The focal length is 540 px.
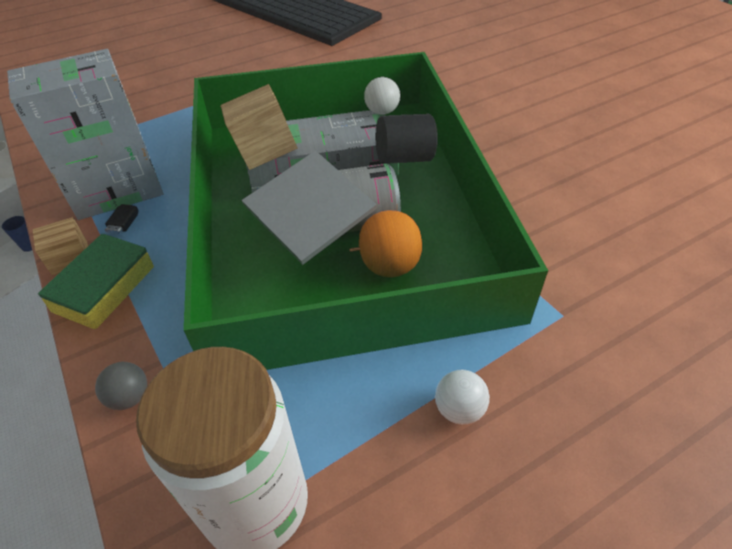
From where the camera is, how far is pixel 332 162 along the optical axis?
24.07 inches

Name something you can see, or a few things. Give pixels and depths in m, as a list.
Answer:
- box [85,132]: 0.558 m
- tile [309,206]: 0.523 m

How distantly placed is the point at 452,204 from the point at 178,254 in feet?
1.010

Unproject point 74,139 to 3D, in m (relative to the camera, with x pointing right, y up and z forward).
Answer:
(-0.300, 0.139, 0.558)

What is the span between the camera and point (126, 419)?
1.489 ft

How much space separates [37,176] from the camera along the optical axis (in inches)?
26.77

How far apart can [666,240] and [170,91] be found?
27.49 inches

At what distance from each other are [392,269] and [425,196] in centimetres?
15.2

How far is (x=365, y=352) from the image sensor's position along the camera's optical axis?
1.612 ft

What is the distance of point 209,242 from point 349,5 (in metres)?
0.601

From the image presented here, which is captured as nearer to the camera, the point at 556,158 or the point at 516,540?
the point at 516,540

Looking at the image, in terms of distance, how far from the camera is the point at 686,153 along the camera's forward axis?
2.228ft

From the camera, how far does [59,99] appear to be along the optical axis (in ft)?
1.725

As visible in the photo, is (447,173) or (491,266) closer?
(491,266)

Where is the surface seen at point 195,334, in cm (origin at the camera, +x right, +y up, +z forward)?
(-13.5, -4.7, 42.7)

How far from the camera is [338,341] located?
0.471 m

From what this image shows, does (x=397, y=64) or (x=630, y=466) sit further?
(x=397, y=64)

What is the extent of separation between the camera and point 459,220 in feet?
1.973
